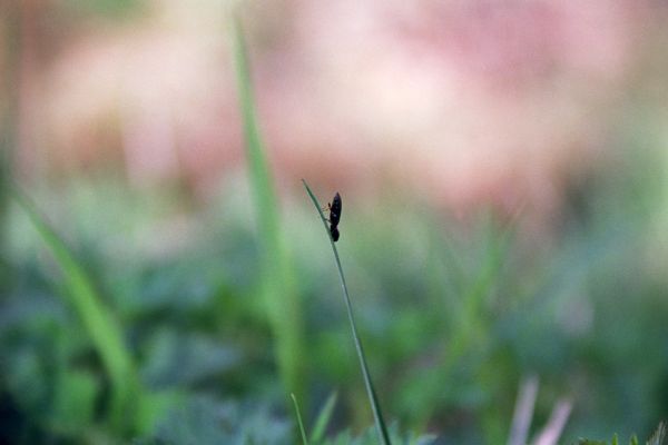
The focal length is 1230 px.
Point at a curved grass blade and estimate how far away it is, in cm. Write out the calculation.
Location: (272, 235)
Endpoints: (235, 18), (298, 395)
Size in the image = sqrt((298 - 235)^2 + (395 - 18)^2) = 382 px
Actual size ≈ 8.4 cm
Distance = focal length * actual size / size in the image = 1230 * 8.4 / 382 = 27.0 cm
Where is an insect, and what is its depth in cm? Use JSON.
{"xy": [334, 216], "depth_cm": 22.2}
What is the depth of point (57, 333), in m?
0.284
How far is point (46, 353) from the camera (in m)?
0.277
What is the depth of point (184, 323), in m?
0.310
